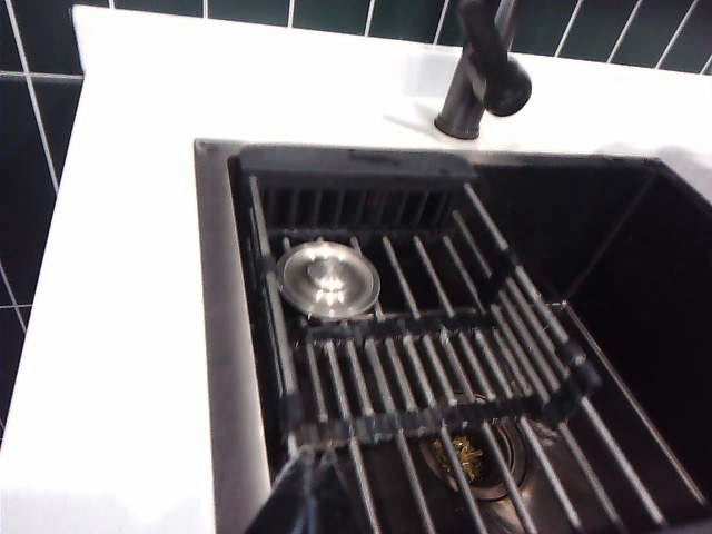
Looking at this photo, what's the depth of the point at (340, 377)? Its depth is about 35.6 cm.
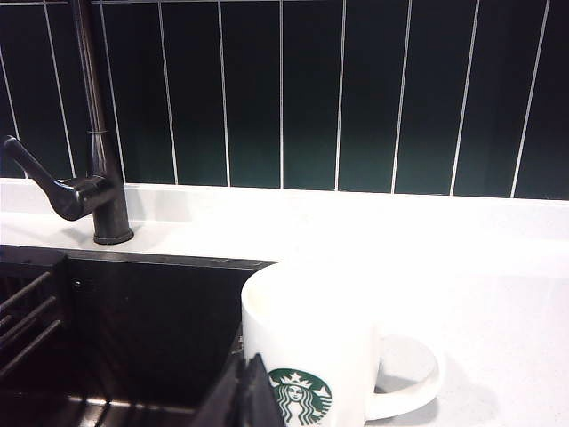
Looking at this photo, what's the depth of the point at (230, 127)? Its depth is about 55.8 cm.
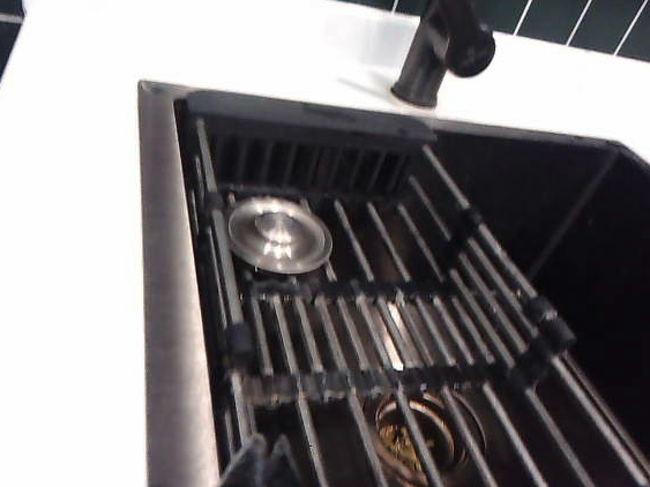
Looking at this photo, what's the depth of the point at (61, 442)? Its depth is about 17.8 cm.
